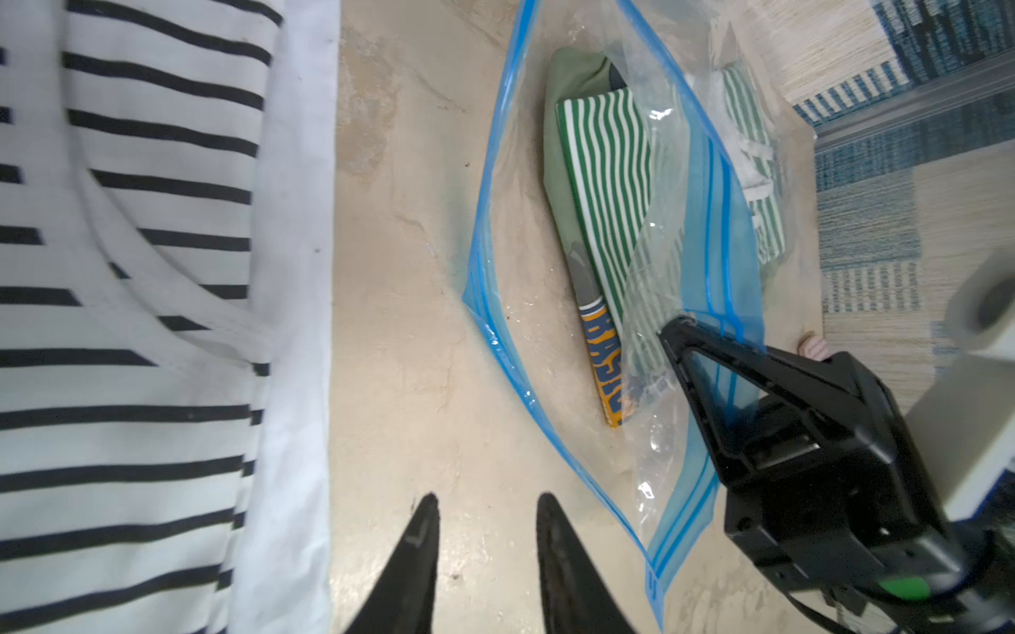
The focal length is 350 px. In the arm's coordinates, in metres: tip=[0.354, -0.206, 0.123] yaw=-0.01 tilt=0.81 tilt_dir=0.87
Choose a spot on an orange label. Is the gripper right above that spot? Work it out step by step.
Orange label: pixel (603, 373)
Going straight down, the gripper lands at: (377, 436)
Offset right in the image ≈ 0.157 m
Offset up in the image ≈ 0.026 m
Image right, in the arm's axes = (cos(yaw), sin(yaw)) = (cos(-0.01), sin(-0.01)) = (1.000, -0.010)
Image up, in the arm's axes = (-sin(yaw), cos(yaw)) = (0.010, 1.000)
Move = offset right × image right + offset up × image up = 0.157 × (1.000, -0.010) + 0.026 × (0.010, 1.000) = (0.157, 0.024) m
New position = tip + move = (0.354, -0.206) + (0.157, 0.024) = (0.511, -0.182) m
Length of the move = √(0.157² + 0.024²) = 0.159 m
Lined up (within 0.02 m)? 0.159 ≥ 0.02, so no
